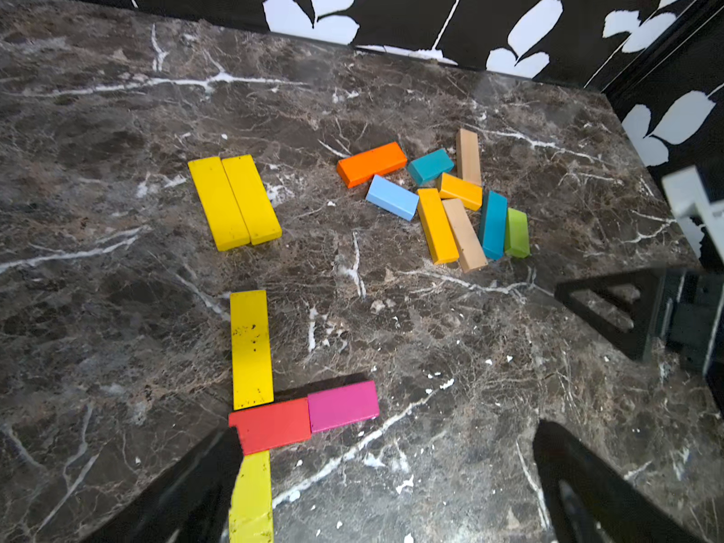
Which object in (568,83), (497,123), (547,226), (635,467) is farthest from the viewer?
(568,83)

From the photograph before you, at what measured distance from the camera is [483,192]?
0.421m

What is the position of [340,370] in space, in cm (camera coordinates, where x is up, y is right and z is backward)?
(-8.6, -2.0, -28.9)

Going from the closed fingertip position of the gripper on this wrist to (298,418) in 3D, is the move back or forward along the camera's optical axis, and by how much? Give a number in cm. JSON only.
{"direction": "forward", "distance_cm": 15.7}

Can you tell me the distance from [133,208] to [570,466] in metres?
0.358

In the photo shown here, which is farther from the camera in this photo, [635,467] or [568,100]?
[568,100]

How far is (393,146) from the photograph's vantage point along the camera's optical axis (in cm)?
38.8

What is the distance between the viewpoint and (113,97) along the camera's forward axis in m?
0.329

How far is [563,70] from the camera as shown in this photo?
1.947ft

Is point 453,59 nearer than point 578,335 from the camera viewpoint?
No

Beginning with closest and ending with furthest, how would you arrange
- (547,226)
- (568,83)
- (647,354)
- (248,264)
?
1. (647,354)
2. (248,264)
3. (547,226)
4. (568,83)

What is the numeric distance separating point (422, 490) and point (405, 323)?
140mm

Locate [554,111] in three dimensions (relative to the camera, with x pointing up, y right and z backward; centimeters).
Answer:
(28.4, 36.7, -54.6)

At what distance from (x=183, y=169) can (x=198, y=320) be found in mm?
149

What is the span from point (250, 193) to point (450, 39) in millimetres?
443

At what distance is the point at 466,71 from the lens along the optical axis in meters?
0.515

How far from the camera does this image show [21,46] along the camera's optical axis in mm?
325

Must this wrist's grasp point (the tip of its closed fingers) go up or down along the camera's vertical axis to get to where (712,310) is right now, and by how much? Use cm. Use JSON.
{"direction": "up", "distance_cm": 2.4}

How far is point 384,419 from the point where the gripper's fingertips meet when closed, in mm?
204

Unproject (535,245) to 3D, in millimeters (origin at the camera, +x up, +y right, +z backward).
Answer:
(34, 245, -411)

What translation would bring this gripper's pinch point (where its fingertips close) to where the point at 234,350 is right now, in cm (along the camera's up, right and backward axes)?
(-1.3, -11.1, -16.4)

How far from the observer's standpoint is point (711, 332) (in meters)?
0.184

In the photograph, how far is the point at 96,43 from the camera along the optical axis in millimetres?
348

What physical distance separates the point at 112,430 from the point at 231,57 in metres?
0.392

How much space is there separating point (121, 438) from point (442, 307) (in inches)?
11.57

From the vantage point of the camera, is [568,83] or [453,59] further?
[568,83]

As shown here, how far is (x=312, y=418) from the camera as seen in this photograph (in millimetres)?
256
